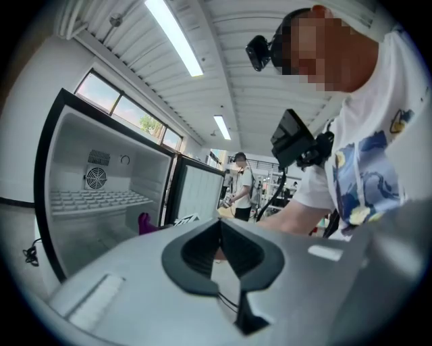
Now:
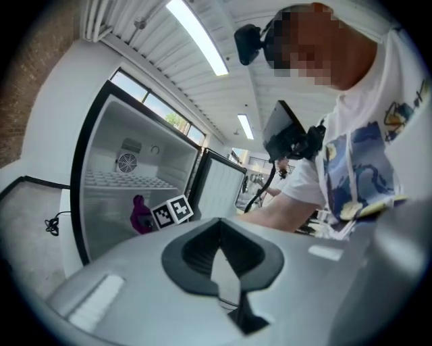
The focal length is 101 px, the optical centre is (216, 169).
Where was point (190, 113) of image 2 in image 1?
[165, 116]
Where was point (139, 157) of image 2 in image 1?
[108, 170]
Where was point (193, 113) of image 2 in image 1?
[168, 116]
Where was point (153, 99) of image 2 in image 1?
[126, 102]
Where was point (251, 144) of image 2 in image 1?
[228, 144]
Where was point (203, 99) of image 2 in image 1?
[178, 101]
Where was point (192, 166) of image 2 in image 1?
[167, 175]
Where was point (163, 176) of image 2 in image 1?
[136, 189]
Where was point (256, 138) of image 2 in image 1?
[233, 138]
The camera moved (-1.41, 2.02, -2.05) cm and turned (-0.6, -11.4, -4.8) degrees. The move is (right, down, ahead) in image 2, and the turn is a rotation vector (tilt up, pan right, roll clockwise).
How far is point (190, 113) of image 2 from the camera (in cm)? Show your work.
Match in image 1: (165, 116)
Lens distortion: too large to triangulate
Estimated depth ≈ 265.0 cm
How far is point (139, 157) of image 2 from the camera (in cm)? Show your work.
Match in image 1: (108, 170)
Lens distortion: too large to triangulate
Estimated depth ≈ 37.9 cm
